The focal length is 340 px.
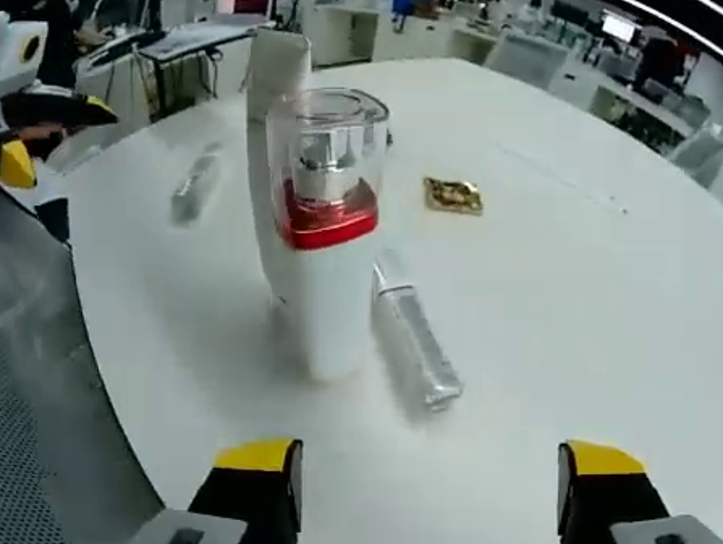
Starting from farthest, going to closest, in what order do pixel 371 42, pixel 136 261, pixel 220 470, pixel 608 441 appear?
pixel 371 42 → pixel 136 261 → pixel 608 441 → pixel 220 470

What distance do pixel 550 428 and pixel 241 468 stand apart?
202mm

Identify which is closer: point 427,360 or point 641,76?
point 427,360

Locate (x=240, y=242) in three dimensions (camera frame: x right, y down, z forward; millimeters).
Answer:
(-113, -28, 303)

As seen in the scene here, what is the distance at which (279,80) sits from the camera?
0.118 m

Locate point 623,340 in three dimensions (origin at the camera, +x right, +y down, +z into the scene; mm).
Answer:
(237, 63, 241)

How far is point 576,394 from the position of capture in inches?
8.18

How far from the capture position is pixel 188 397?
0.659ft

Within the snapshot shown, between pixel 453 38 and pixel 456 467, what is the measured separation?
9.223ft

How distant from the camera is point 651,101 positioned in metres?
1.874

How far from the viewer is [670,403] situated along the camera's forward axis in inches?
7.56

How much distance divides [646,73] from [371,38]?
321.7cm

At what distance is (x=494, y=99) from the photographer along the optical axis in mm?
679

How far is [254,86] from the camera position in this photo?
0.137 meters

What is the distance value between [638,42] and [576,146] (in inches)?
196.86

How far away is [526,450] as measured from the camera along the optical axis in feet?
0.595

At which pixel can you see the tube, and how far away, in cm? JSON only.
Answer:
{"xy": [421, 340], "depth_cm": 20.5}

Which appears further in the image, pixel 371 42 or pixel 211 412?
pixel 371 42
